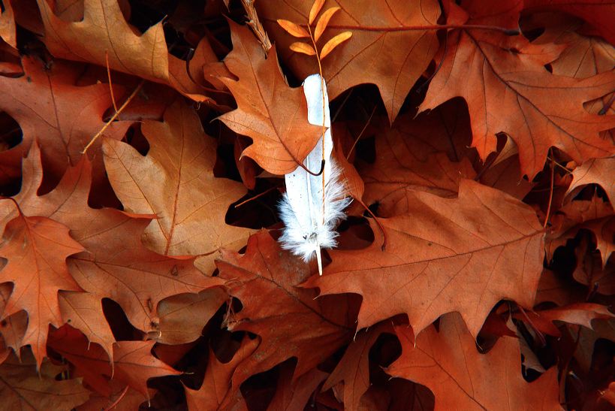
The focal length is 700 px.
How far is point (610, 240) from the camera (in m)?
0.448
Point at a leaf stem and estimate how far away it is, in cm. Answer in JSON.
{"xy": [115, 116], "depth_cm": 42.3}
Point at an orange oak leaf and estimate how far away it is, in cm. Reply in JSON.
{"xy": [443, 258], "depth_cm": 41.8}
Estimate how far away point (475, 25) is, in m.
0.420
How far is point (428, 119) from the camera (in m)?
0.461
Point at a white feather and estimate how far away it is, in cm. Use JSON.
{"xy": [309, 191], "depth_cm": 43.4}
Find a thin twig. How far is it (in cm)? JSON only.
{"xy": [550, 192], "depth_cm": 44.8}
